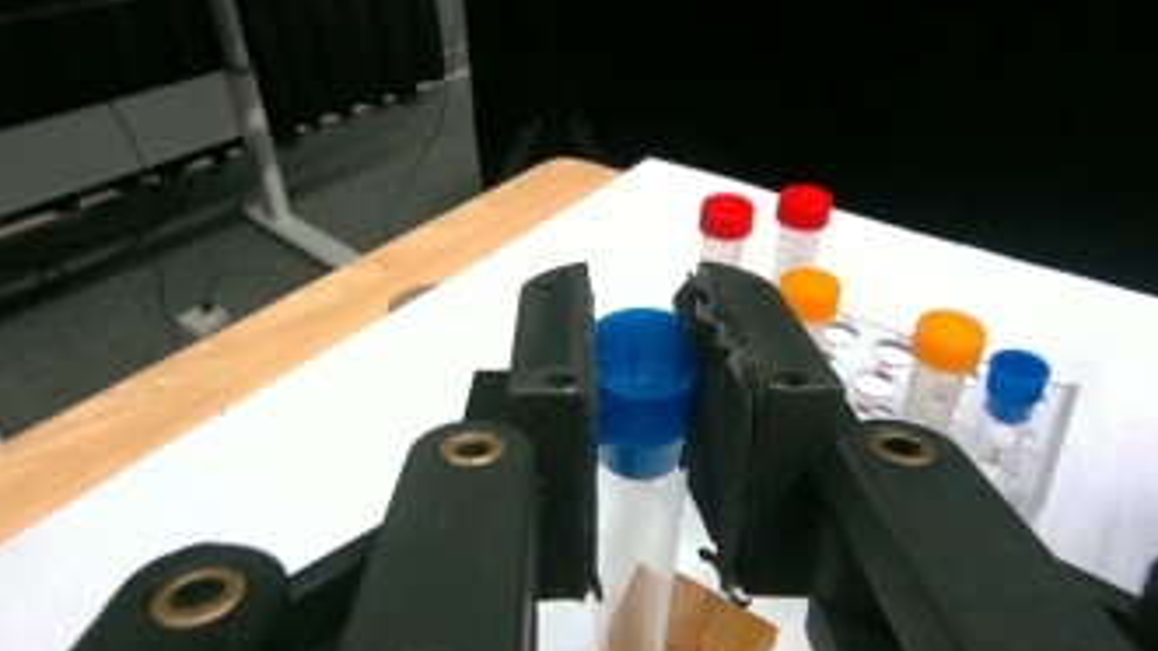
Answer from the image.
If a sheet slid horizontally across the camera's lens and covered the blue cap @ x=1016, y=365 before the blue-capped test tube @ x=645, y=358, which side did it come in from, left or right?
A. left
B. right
B
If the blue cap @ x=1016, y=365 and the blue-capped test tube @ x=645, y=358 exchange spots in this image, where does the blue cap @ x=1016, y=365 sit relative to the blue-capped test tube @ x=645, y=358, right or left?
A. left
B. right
A
